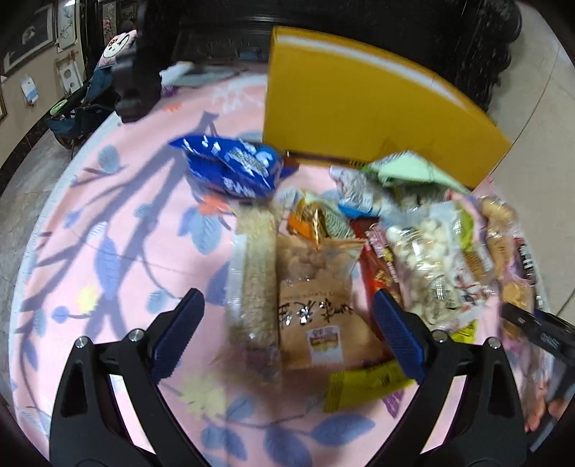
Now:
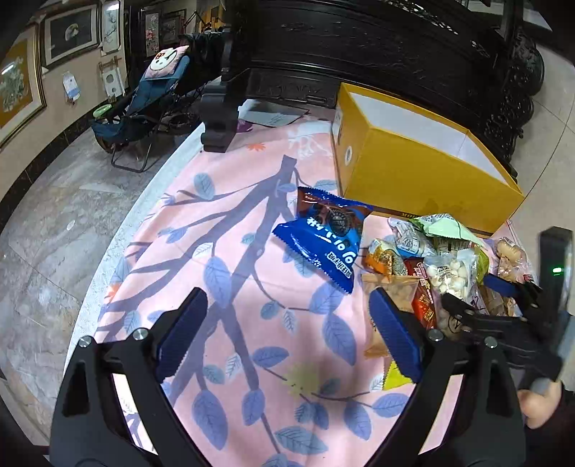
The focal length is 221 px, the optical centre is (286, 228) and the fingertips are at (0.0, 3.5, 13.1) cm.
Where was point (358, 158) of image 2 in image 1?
[271, 88]
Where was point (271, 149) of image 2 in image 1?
[190, 108]
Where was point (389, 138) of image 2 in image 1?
[305, 56]
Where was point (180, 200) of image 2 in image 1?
[83, 179]
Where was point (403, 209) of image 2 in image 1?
[350, 154]
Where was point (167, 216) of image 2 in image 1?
[71, 199]
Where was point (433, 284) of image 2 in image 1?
[397, 254]
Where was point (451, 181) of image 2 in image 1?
[412, 111]
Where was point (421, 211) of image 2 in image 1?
[376, 156]
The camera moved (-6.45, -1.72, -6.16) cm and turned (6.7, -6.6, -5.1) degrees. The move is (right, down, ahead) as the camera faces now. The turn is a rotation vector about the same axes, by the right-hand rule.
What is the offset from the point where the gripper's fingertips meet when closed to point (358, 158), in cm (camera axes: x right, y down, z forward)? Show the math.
Match in image 1: (271, 88)
Lens distortion: too large to triangulate
Depth by eye ≈ 22.4 cm
Right of the camera ≈ 7.8 cm
Down from the camera ≈ -7.6 cm
From the fingertips = (right, down, depth) − fingertips = (7.8, -7.6, 22.4) − (0.0, 3.5, 13.1) = (7.8, -11.1, 9.3) cm
Is that point where the fingertips would close? no
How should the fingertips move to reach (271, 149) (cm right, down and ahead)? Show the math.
Match in image 1: (190, 108)
Lens distortion: too large to triangulate
Depth by eye ≈ 34.4 cm
Right of the camera ≈ -2.5 cm
Down from the camera ≈ -12.8 cm
From the fingertips = (right, down, depth) − fingertips = (-2.5, -12.8, 34.4) − (0.0, 3.5, 13.1) = (-2.5, -16.3, 21.3) cm
Is that point where the fingertips would close? no
